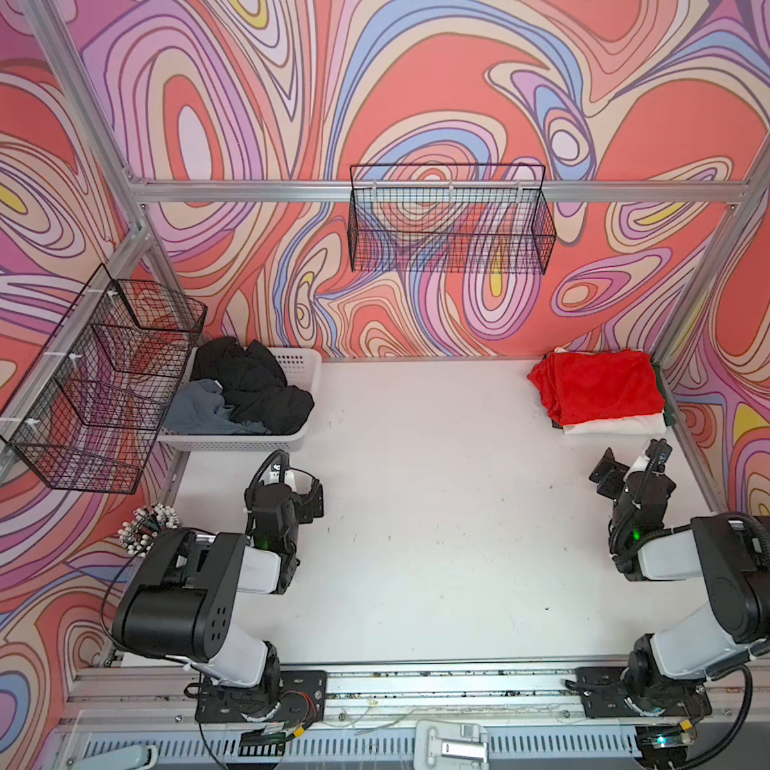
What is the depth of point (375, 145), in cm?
89.6
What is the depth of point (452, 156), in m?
0.916
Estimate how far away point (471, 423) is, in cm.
111.0
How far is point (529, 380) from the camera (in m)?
1.162
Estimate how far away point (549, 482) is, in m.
1.004
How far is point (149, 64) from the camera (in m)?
0.784
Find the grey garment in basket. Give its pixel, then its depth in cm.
(199, 407), 101.4 cm
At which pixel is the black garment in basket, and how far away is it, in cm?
(253, 382), 106.8 cm
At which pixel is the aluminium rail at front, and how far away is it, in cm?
(101, 700), 75.5 cm
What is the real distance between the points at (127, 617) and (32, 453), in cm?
33.3
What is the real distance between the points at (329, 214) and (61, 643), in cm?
90.3
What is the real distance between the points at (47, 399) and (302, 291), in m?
0.586
